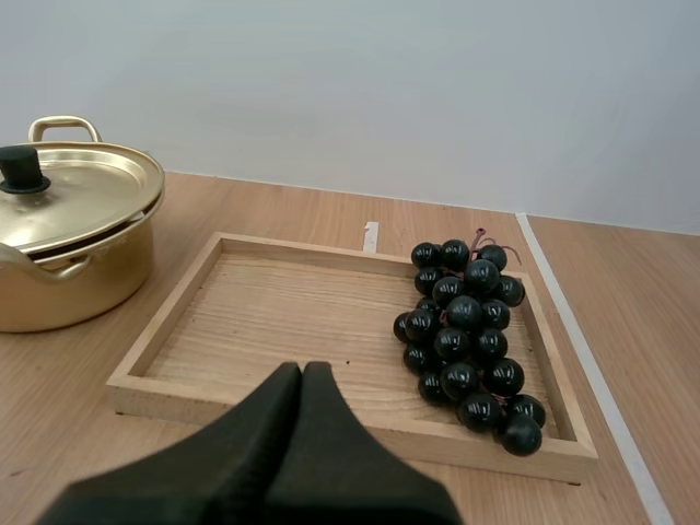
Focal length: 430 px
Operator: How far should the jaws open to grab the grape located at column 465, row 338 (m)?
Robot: About 0.018 m
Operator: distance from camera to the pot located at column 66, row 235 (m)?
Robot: About 0.245 m
